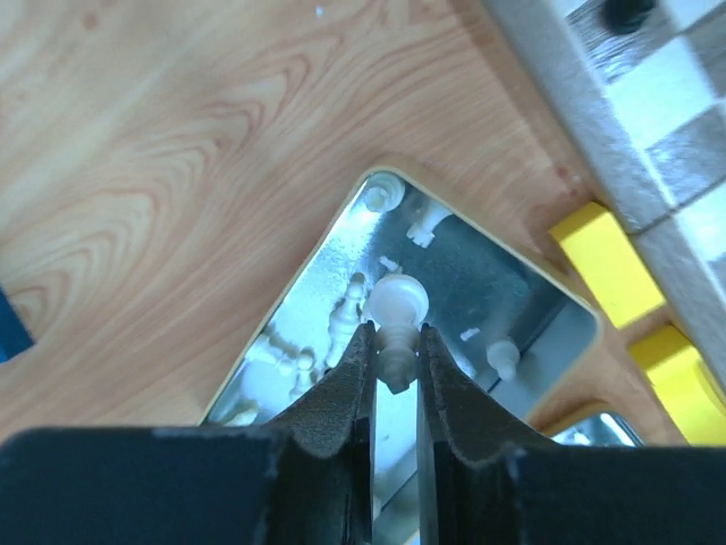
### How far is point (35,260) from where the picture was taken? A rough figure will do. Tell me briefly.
Depth: 11 inches.

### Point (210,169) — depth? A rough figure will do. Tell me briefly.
Estimated at 9 inches.

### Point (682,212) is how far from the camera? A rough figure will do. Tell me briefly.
Depth: 7 inches.

